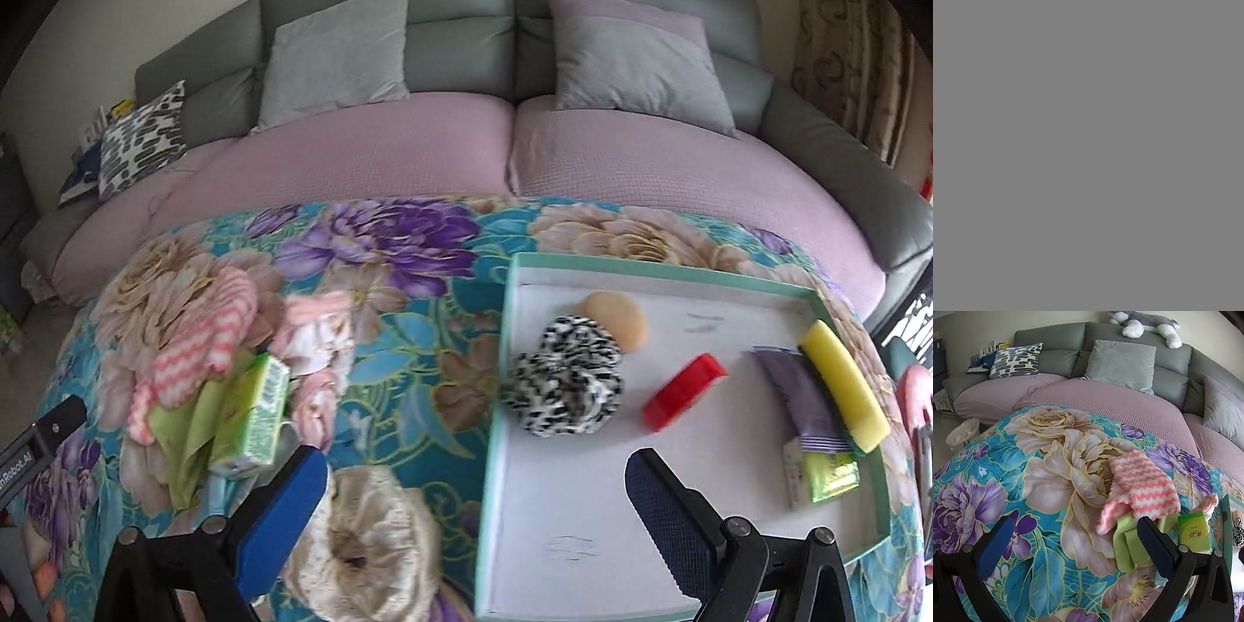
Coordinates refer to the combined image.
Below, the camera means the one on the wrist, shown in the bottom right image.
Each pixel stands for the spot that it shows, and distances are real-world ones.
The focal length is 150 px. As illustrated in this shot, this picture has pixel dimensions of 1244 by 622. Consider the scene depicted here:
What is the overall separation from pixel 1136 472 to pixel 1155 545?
0.552ft

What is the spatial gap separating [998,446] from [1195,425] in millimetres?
847

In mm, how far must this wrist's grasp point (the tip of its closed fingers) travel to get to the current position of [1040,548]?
86

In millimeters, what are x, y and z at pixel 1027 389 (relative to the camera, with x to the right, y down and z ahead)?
(-289, -386, 612)

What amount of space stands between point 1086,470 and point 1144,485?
0.10 meters

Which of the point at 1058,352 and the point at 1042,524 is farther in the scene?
the point at 1058,352

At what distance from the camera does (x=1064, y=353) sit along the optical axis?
857 millimetres

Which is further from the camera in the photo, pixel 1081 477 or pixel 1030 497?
pixel 1081 477

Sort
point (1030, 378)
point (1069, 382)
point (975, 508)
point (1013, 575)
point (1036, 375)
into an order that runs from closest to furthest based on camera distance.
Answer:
point (1013, 575) < point (975, 508) < point (1069, 382) < point (1030, 378) < point (1036, 375)

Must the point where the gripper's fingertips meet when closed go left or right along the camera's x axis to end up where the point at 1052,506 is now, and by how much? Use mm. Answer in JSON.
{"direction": "left", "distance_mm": 41}

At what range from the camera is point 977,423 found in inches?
26.19

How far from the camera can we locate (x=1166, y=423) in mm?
464

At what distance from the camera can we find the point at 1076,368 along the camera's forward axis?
34.75 inches

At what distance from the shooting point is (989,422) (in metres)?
0.65

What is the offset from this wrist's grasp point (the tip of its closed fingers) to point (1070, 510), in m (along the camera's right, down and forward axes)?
(-0.013, 0.021, 0.082)

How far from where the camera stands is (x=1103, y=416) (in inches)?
16.74

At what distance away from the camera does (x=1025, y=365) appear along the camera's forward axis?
797mm

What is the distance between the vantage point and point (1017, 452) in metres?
0.26

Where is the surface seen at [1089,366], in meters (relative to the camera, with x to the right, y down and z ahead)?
(0.018, -0.591, 0.726)

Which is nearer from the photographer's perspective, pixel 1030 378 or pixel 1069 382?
pixel 1069 382

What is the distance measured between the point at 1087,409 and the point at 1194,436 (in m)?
0.50

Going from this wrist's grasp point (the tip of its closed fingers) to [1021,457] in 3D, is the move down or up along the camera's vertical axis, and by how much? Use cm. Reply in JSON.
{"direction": "up", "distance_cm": 6.1}

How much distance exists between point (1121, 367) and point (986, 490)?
0.83 metres

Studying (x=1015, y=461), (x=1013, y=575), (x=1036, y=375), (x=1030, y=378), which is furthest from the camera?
(x=1036, y=375)

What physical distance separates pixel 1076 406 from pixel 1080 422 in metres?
0.12

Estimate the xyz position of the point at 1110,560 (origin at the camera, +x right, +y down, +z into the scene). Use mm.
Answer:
(33, 123, 165)

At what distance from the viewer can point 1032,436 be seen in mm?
305
